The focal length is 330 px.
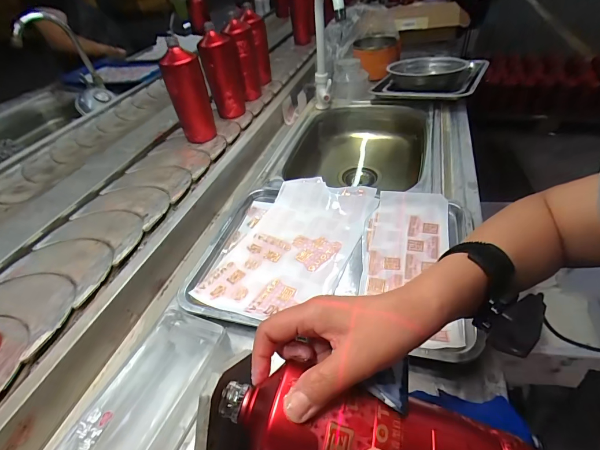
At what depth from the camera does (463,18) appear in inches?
57.14

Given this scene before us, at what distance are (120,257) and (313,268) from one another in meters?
0.296

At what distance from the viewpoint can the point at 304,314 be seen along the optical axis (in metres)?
0.248

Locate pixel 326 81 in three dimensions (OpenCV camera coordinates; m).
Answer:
(0.071, -0.390, 0.904)

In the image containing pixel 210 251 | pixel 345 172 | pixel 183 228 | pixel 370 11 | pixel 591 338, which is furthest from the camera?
pixel 370 11

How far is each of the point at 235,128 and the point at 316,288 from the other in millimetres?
524

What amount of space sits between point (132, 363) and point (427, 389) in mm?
312

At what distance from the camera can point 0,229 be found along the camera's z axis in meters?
0.574

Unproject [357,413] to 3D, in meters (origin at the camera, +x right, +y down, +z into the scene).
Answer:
(0.037, 0.122, 0.216)

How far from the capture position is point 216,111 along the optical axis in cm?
89.5

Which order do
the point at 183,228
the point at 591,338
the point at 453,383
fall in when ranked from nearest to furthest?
1. the point at 453,383
2. the point at 183,228
3. the point at 591,338

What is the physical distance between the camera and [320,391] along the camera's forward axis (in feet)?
0.678

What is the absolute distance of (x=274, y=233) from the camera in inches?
21.64

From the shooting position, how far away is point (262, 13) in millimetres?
2043

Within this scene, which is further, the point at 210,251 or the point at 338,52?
the point at 338,52

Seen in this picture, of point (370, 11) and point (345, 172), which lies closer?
point (345, 172)

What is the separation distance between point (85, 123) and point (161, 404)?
0.894m

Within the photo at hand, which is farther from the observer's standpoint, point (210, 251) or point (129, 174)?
point (129, 174)

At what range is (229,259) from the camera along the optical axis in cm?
51.6

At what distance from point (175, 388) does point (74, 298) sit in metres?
0.235

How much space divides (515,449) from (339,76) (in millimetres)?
971

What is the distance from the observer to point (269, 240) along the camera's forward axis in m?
0.539

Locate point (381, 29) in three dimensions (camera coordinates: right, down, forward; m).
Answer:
(0.307, -0.741, 1.262)
